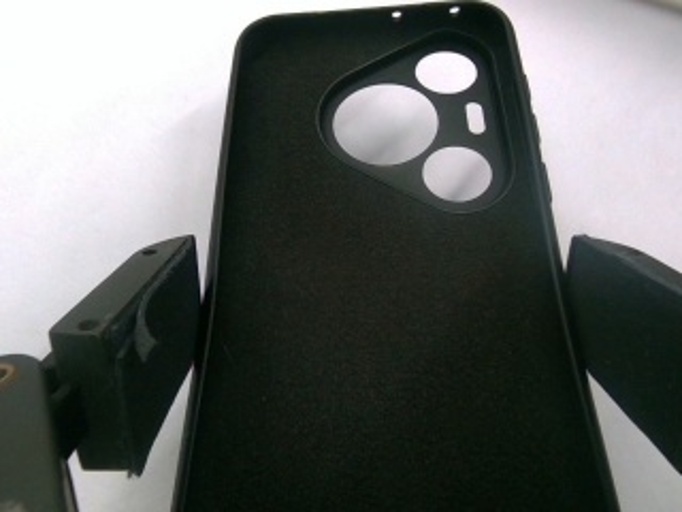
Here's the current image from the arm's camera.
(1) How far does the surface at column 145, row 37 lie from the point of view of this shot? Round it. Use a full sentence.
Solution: The surface at column 145, row 37 is at a depth of 0.20 m.
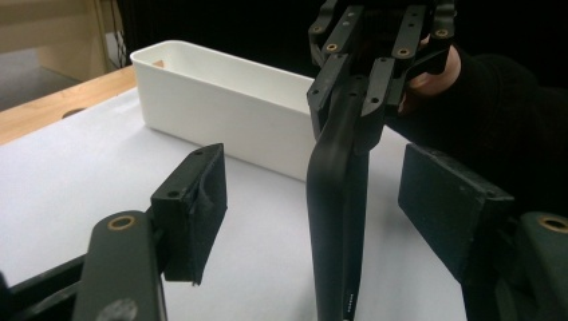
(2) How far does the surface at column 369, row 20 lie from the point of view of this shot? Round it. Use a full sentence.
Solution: The surface at column 369, row 20 is at a depth of 0.17 m.
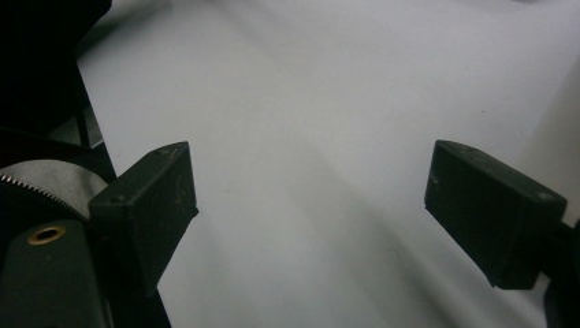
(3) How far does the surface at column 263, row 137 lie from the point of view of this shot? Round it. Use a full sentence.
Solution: The surface at column 263, row 137 is at a depth of 0.18 m.
